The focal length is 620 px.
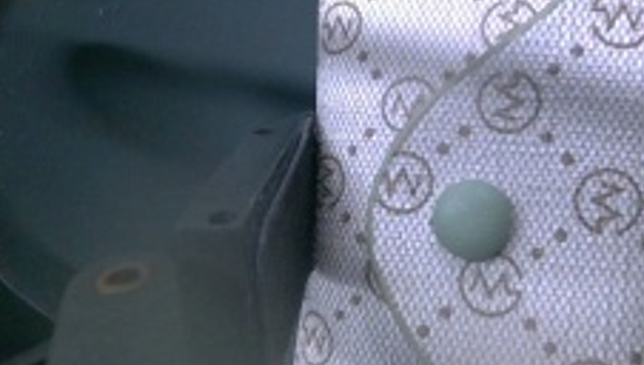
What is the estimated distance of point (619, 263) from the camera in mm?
76

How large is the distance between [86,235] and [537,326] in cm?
16.7

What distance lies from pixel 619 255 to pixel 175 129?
0.474 ft

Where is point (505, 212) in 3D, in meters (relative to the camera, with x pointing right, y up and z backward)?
(0.024, -0.004, -0.080)

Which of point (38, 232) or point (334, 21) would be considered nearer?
point (334, 21)

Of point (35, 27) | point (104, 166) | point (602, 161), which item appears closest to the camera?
point (602, 161)

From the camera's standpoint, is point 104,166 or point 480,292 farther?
point 104,166

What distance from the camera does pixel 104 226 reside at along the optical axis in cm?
20.9

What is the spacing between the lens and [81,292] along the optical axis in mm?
69

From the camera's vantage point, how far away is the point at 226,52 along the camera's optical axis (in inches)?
7.20

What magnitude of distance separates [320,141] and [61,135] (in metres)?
0.155

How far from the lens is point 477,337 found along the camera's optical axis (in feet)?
0.275

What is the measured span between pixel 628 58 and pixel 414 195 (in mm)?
34

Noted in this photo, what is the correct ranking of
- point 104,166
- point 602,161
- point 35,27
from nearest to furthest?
1. point 602,161
2. point 104,166
3. point 35,27

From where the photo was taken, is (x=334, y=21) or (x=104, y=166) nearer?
(x=334, y=21)

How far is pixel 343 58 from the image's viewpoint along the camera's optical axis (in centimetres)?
9.2

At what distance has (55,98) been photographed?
22.8 cm

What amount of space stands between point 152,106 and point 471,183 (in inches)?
5.50

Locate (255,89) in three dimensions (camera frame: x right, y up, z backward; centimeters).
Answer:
(-1.8, 2.6, -17.6)

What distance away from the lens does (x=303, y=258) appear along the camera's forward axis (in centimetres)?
9.2

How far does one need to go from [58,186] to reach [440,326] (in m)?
0.174

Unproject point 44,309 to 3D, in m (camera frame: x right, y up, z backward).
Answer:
(-0.088, -0.040, -0.224)

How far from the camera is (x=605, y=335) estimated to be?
3.05 inches
